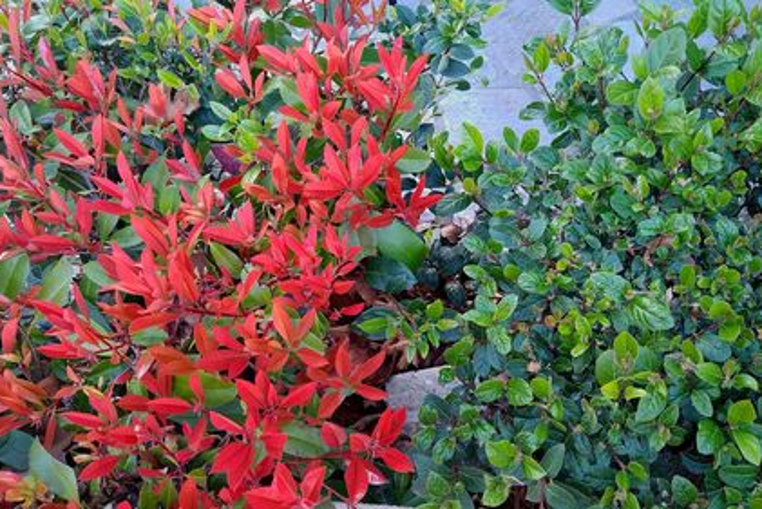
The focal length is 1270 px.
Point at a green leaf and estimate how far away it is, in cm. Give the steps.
Pixel: (53, 473)
Edge pixels: (29, 448), (78, 502)
Span in the image = sqrt((78 - 29)^2 + (502 - 448)^2) = 73 px
Actual span: about 8.0 cm
Depth = focal length * actual span / span in the image = 1270 * 8.0 / 73 = 139.2 cm
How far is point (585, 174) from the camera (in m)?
1.53
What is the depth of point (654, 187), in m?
1.54
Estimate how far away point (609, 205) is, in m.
1.53
